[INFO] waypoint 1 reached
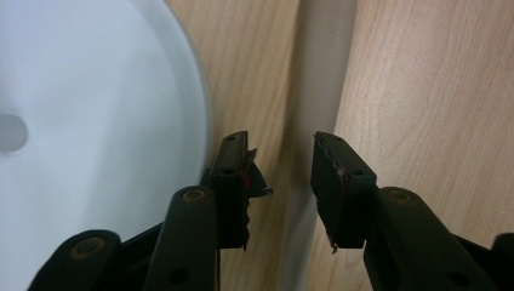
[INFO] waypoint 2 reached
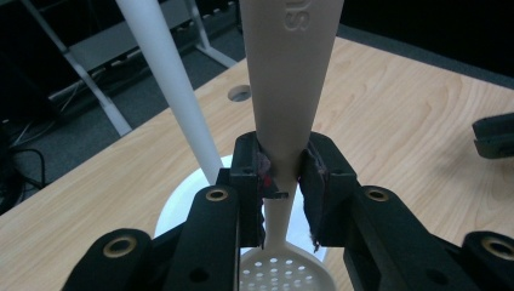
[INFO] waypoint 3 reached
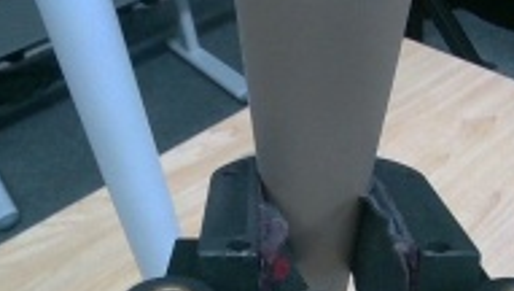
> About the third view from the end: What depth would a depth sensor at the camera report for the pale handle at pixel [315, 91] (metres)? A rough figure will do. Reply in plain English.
It's 0.14 meters away.
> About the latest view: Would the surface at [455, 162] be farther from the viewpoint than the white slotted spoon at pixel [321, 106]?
Yes.
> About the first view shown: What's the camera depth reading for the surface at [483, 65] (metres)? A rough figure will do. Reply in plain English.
Depth: 0.13 meters.
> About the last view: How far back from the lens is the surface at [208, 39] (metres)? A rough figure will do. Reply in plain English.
The depth is 2.06 meters.
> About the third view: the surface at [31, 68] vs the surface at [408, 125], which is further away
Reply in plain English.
The surface at [31, 68], by depth.
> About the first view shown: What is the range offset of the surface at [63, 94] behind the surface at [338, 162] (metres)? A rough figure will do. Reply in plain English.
Something like 0.06 meters.
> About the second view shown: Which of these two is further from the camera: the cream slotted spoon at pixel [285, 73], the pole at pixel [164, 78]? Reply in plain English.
The pole.
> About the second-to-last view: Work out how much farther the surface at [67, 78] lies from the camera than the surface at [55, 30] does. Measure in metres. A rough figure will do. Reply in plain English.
That's about 0.34 meters.
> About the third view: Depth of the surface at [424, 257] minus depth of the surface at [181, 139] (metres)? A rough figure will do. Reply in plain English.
Around -1.52 meters, I think.
